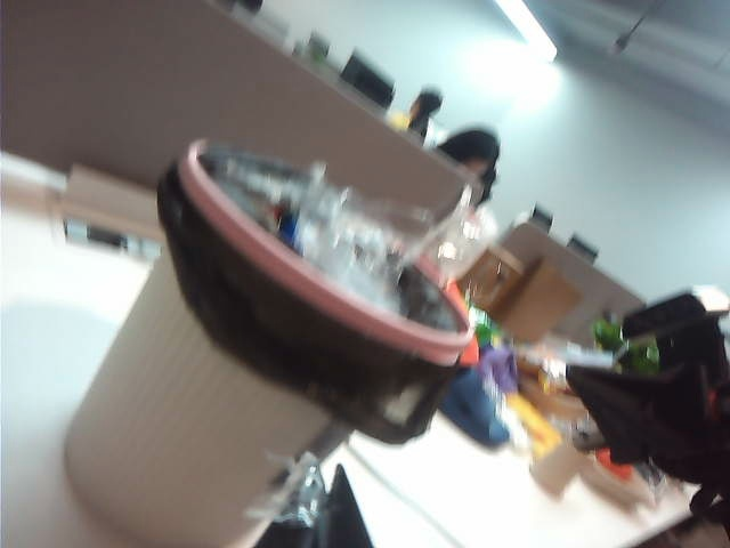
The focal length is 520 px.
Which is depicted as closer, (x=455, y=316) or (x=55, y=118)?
(x=455, y=316)

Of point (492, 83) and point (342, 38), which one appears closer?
point (342, 38)

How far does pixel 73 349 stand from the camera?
1.683 ft

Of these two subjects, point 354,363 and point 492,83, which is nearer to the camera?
point 354,363

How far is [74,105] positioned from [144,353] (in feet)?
1.613

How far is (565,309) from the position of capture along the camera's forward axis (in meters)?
1.553

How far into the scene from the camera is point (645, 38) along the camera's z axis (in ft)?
15.142

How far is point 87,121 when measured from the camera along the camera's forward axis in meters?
0.701

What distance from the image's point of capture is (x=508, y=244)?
1.409m

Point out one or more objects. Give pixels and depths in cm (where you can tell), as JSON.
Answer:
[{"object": "ring lid", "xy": [309, 268]}, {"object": "can", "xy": [172, 389], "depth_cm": 33.8}]

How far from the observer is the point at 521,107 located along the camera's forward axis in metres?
6.045

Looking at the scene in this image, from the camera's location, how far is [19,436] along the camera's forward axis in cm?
40.4

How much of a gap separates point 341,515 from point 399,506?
23.43 inches

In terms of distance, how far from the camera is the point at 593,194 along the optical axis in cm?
521.9

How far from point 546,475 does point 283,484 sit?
67.5 centimetres

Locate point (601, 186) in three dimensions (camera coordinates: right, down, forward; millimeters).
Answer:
(2268, -888, 5197)

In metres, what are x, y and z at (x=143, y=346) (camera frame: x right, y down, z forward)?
(-0.156, 0.048, 0.351)

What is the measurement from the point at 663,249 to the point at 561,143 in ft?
5.268
